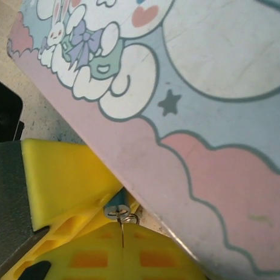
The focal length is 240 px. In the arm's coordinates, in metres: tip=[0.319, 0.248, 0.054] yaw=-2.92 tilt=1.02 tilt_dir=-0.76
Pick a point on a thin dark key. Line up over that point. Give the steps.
Thin dark key: pixel (121, 225)
Where the gripper would land: (123, 235)
Offset right in the image ~ 0.004 m
Offset up in the image ~ 0.003 m
Image right, in the arm's axes = (cos(yaw), sin(yaw)) = (cos(-2.92), sin(-2.92)) = (-0.976, -0.220)
Image up, in the arm's axes = (-sin(yaw), cos(yaw)) = (0.220, -0.976)
Move = offset right * image right + offset up * image up = 0.004 * (-0.976, -0.220) + 0.003 * (0.220, -0.976) = (-0.003, -0.004) m
New position = tip + move = (0.319, 0.248) + (-0.003, -0.004) = (0.316, 0.244) m
Length of the move = sqrt((-0.003)**2 + (-0.004)**2) = 0.005 m
Lined up before the move (within 0.02 m)? 0.005 < 0.02, so yes
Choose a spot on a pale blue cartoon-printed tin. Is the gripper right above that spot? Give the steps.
Pale blue cartoon-printed tin: pixel (216, 91)
Where the gripper would land: (123, 235)
Offset right in the image ~ 0.053 m
Offset up in the image ~ 0.029 m
Image right, in the arm's axes = (cos(yaw), sin(yaw)) = (cos(-2.92), sin(-2.92)) = (-0.976, -0.220)
Image up, in the arm's axes = (-sin(yaw), cos(yaw)) = (0.220, -0.976)
Move = offset right * image right + offset up * image up = 0.053 * (-0.976, -0.220) + 0.029 * (0.220, -0.976) = (-0.045, -0.040) m
New position = tip + move = (0.319, 0.248) + (-0.045, -0.040) = (0.274, 0.208) m
Length of the move = sqrt((-0.045)**2 + (-0.040)**2) = 0.060 m
Lined up (within 0.02 m)? 0.060 >= 0.02, so no
